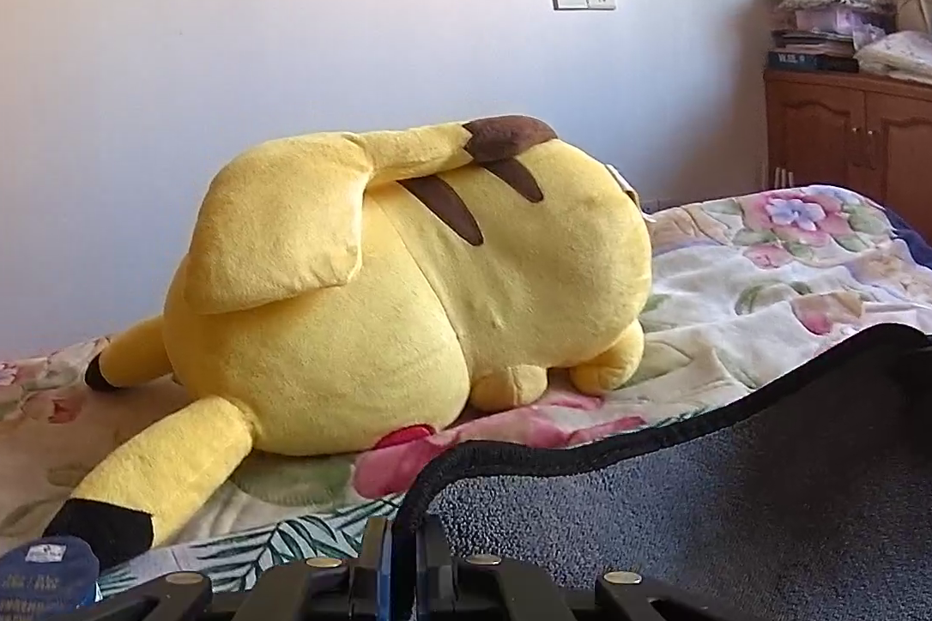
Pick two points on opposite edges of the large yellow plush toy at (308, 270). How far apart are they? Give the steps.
Real span ≈ 22.3 cm
Opposite edges: (264, 142), (369, 447)
Span in the image = √((369 - 264)² + (447 - 142)²) = 323 px
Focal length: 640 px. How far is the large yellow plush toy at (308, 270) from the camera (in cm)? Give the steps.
Distance from the camera = focal length · real span / span in the image = 640 · 22.3 / 323 = 44.2 cm
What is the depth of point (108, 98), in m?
1.18
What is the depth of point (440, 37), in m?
1.29
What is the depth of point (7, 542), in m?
0.37
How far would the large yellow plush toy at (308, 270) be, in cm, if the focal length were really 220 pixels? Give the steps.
Distance from the camera = focal length · real span / span in the image = 220 · 22.3 / 323 = 15.2 cm
